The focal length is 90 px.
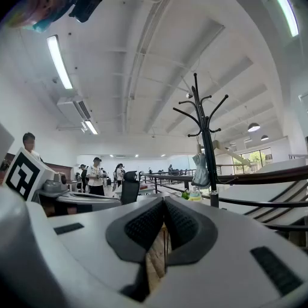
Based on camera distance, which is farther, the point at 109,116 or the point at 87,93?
the point at 109,116

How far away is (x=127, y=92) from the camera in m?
2.390

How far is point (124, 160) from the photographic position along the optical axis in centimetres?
507.5

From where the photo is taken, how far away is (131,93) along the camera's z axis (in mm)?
2492

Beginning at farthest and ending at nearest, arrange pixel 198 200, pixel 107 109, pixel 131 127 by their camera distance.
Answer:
pixel 131 127
pixel 107 109
pixel 198 200

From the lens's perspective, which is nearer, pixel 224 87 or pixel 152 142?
pixel 224 87

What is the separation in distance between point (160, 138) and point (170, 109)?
2126mm

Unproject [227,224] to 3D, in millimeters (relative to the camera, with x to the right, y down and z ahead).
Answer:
(46, 46, 39)

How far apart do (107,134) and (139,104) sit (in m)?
2.667

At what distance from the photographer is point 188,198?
798mm

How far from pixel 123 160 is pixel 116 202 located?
520.9 cm

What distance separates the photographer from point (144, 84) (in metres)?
2.294

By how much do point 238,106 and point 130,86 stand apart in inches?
165.29

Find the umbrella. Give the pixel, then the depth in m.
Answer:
[200,170], 0.497 m

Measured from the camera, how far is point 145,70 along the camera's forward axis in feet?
6.078

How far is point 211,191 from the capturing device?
1.463 feet

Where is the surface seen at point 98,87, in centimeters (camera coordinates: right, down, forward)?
(-162.3, -186.9, 210.1)

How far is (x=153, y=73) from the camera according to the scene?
1.940 m
